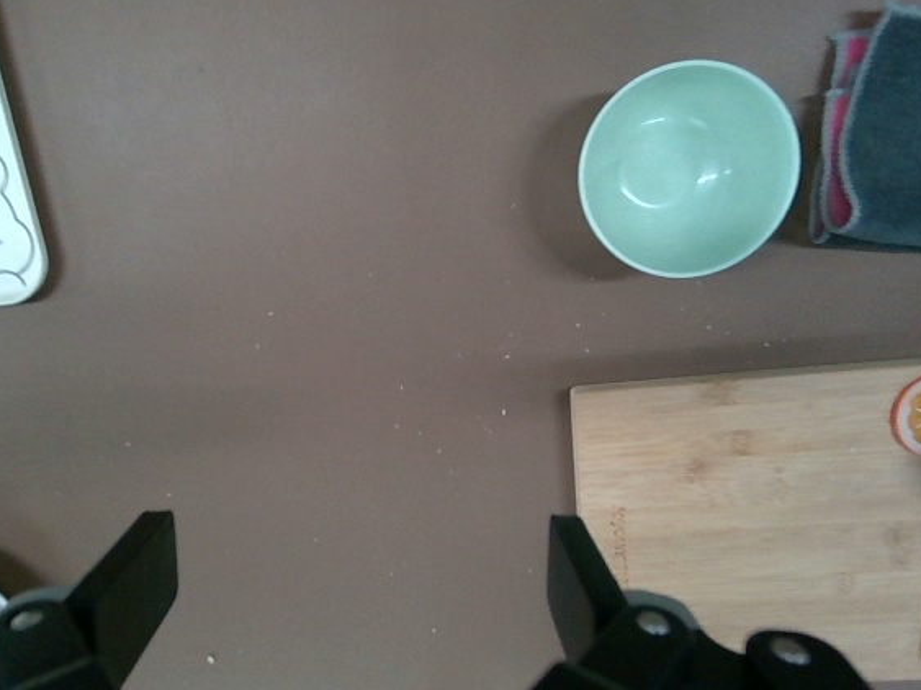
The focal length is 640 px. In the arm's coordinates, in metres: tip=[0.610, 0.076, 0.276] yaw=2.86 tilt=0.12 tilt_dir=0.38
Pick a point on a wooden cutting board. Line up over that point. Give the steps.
Wooden cutting board: at (756, 497)
Going straight down, the gripper lands at: (428, 310)
Error right in the image ≈ 0.225 m
Error up in the image ≈ -0.127 m
Image right, in the arm's axes = (cos(yaw), sin(yaw)) = (cos(2.86), sin(2.86)) = (-0.961, 0.278)
Image up, in the arm's axes = (-sin(yaw), cos(yaw)) = (-0.278, -0.961)
Move = error right × image right + error up × image up = 0.225 × (-0.961, 0.278) + (-0.127) × (-0.278, -0.961) = (-0.181, 0.185) m
Target = tip + move = (0.610, 0.076) + (-0.181, 0.185) = (0.429, 0.261) m
Length of the move = √((-0.181)² + 0.185²) = 0.259 m
Lined up before the move (within 0.02 m)? 0.259 ≥ 0.02, so no
